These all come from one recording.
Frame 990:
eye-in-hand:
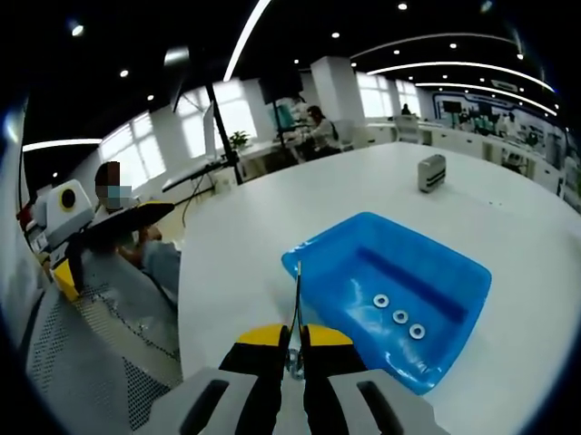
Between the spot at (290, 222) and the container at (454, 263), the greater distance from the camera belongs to the spot at (290, 222).
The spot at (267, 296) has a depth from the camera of 21.0 cm.
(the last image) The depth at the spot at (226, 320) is 18.9 cm.
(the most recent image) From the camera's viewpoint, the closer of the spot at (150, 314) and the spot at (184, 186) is the spot at (150, 314).
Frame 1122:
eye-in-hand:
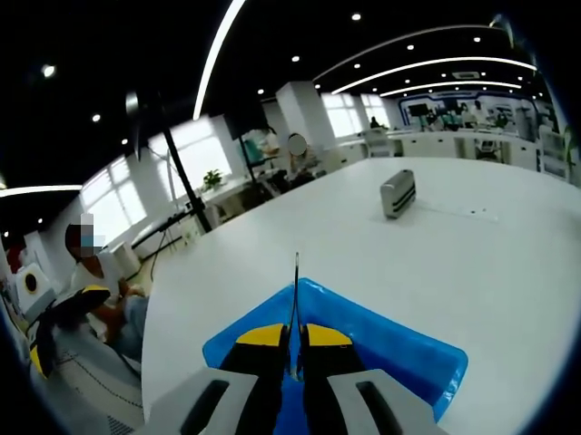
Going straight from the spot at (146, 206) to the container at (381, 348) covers 460.9 cm.
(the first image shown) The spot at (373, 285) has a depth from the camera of 18.6 cm.
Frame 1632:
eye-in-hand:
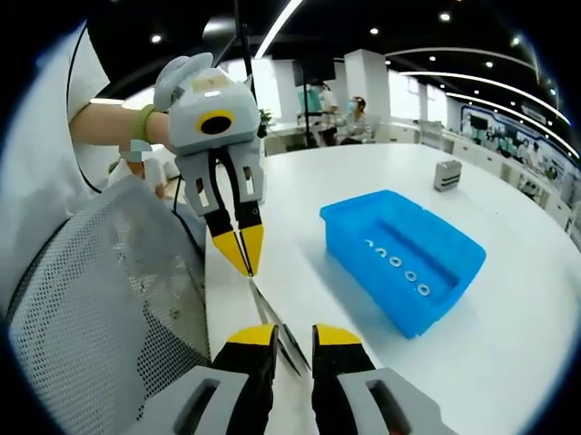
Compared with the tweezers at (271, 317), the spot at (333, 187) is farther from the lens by 22.6 cm.
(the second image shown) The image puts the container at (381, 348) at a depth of 11.9 cm.
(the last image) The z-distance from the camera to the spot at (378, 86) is 287.1 cm.
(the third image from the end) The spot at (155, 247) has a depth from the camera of 68.6 cm.
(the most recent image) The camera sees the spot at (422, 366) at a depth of 10.1 cm.
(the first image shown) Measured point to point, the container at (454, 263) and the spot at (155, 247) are 93.8 cm apart.
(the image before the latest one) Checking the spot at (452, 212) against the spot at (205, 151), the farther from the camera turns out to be the spot at (205, 151).
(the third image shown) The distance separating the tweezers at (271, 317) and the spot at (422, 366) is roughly 14.6 cm.
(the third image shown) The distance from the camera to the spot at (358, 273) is 18.0 cm.
